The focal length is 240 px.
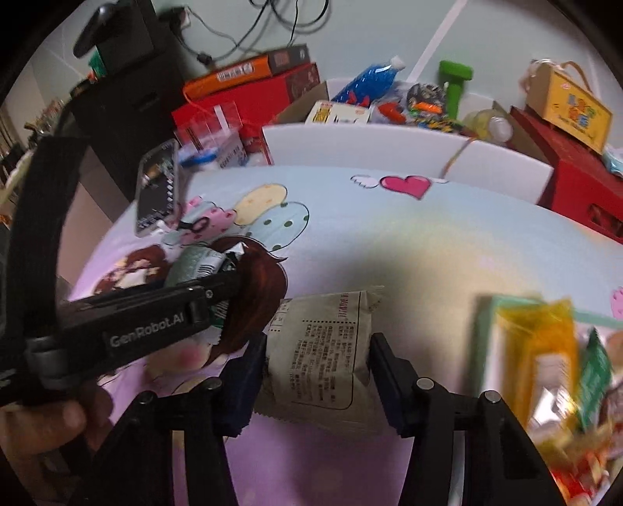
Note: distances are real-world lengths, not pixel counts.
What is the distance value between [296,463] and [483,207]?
0.920 feet

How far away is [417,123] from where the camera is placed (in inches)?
13.10

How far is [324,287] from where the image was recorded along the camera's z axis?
0.598 ft

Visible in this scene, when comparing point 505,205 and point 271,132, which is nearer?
point 505,205

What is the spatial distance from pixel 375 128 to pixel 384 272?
0.189 metres

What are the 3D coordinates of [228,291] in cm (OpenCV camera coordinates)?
(-5.8, 1.1, 15.2)

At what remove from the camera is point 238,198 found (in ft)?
0.868

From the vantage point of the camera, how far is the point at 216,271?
150 millimetres

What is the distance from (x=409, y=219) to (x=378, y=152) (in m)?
0.123

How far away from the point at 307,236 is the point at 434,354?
0.142 metres

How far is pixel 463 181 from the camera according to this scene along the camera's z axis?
251 millimetres

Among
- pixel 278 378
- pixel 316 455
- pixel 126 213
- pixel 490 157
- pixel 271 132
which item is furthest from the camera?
pixel 126 213

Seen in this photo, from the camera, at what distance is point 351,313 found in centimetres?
11.9

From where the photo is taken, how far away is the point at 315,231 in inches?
8.40

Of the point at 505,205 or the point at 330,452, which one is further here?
the point at 505,205

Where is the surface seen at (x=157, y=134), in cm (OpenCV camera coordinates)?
(-38.4, -34.1, 41.3)

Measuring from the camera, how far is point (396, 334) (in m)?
0.153
